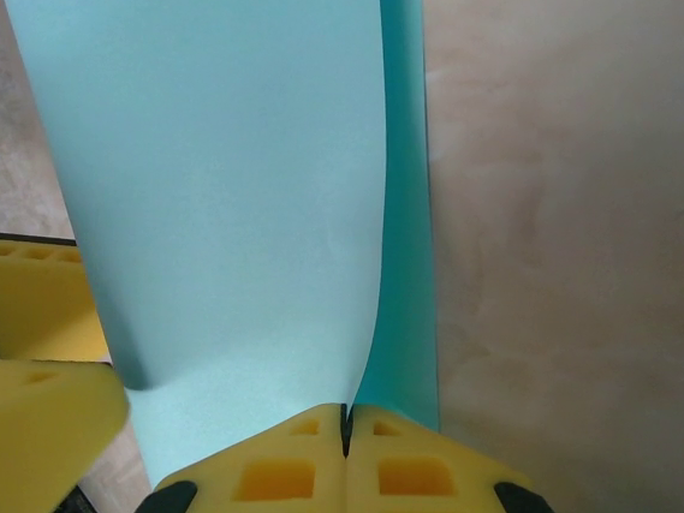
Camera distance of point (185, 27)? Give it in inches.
Its depth is about 3.5 in.
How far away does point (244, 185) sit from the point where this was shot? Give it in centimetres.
Point (244, 185) sits about 9.6 cm away.
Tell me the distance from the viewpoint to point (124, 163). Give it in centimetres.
It's about 10.0 cm away.
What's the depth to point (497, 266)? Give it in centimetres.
Approximately 7.7 cm.
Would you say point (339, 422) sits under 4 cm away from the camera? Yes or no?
no
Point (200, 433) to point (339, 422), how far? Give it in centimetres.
I get 5.9 cm.
